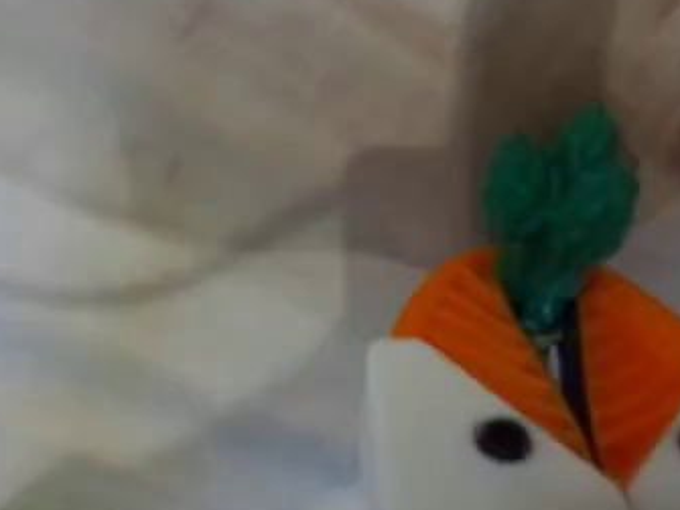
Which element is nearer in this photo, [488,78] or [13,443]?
[488,78]

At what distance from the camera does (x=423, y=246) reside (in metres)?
0.197

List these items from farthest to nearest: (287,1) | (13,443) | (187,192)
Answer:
1. (13,443)
2. (187,192)
3. (287,1)

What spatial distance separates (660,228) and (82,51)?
0.150 m

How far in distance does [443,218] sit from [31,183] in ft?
0.348

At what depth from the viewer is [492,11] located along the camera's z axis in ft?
0.545

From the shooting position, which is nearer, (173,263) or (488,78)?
(488,78)

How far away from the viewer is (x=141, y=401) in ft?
0.743

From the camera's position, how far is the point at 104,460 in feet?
0.787

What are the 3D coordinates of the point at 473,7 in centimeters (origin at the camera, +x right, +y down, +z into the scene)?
(3.0, -5.5, 16.6)

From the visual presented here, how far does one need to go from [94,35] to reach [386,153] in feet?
0.240

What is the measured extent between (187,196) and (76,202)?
2.9 centimetres

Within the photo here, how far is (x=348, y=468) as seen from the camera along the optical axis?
0.239 metres

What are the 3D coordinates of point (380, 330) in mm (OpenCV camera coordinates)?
(12, 21, 210)

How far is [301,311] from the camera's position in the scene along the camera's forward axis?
0.208 meters

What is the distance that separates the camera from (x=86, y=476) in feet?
0.801

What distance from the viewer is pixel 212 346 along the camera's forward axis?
215 millimetres
